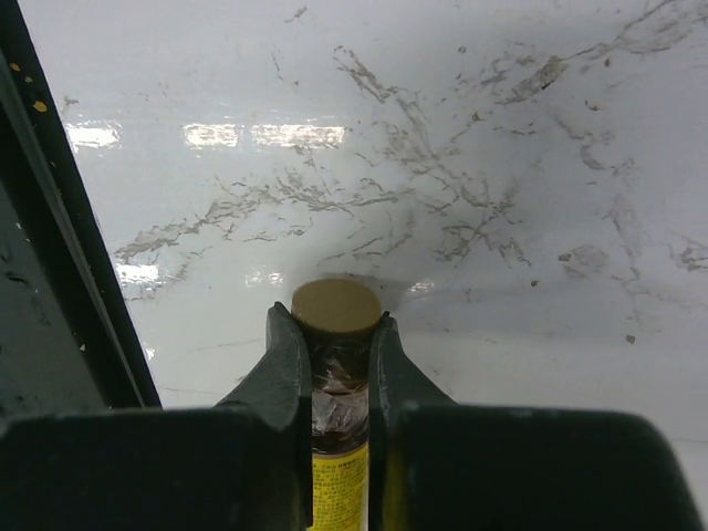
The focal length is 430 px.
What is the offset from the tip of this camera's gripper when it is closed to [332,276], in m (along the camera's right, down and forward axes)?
(-0.005, -0.017, 0.004)

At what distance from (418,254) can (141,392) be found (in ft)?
0.510

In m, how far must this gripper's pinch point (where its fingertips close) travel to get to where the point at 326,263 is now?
0.023

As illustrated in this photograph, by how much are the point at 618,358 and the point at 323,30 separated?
0.146 metres

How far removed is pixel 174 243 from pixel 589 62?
0.457ft

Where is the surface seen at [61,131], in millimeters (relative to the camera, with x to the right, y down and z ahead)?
(-97, -45, 142)

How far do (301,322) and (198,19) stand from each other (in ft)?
0.291

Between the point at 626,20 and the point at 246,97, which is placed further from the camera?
the point at 246,97

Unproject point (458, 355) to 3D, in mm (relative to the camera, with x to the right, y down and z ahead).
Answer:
(40, 34, 163)

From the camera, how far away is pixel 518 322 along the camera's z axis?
15.2 centimetres

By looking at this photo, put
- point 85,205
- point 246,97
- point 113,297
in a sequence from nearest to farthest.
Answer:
point 246,97, point 85,205, point 113,297

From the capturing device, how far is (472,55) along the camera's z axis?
0.111 metres

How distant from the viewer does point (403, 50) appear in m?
0.112

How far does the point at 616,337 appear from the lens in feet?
0.491

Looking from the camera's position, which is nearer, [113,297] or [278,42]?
[278,42]

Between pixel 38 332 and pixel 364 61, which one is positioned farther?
pixel 38 332

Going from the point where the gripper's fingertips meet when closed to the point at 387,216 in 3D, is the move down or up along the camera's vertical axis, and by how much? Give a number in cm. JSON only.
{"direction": "up", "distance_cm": 3.7}

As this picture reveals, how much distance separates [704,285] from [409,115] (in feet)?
0.352

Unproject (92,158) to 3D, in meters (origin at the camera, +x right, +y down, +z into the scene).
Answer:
(-0.086, -0.036, 0.142)

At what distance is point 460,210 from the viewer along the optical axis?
0.133m

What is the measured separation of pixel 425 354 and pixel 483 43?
0.106 m

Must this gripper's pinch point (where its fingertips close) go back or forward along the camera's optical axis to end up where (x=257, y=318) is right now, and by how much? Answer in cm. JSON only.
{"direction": "forward", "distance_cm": 1.9}

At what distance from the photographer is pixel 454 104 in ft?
0.385

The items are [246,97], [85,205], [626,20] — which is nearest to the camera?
[626,20]

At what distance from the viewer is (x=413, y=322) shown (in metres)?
0.158

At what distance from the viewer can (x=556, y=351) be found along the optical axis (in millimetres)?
156

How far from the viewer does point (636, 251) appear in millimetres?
132
